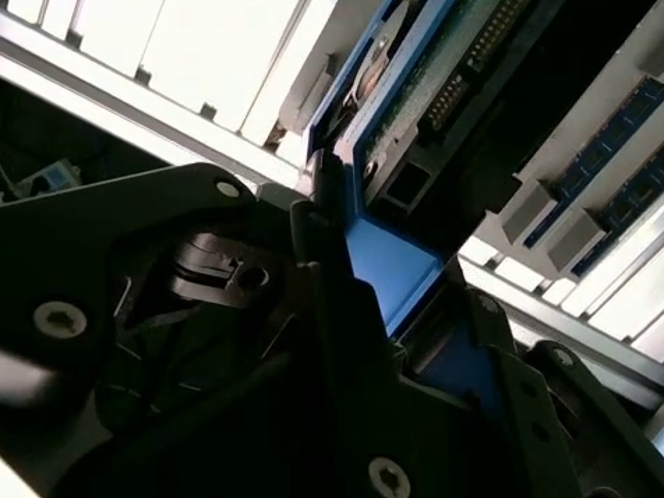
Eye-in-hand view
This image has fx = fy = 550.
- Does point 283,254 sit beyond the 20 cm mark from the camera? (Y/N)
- N.
